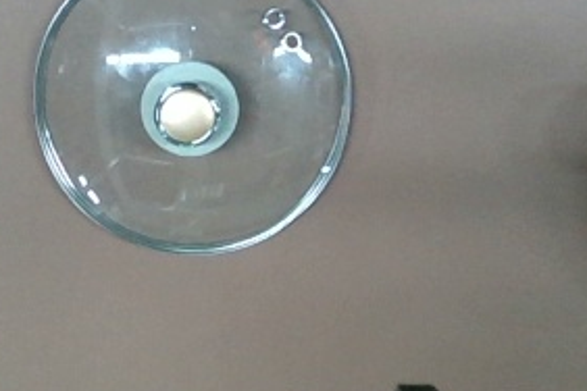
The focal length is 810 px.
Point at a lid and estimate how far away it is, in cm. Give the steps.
Pixel: (194, 67)
Opposite edges: (36, 97), (350, 97)
Apparent size = 350 - 36 = 314 px
True size ~ 23.9 cm
Depth = focal length * true size / apparent size = 810 * 23.9 / 314 = 61.7 cm
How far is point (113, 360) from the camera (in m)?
0.661
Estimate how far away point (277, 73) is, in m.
0.608
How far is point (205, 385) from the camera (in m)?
0.662
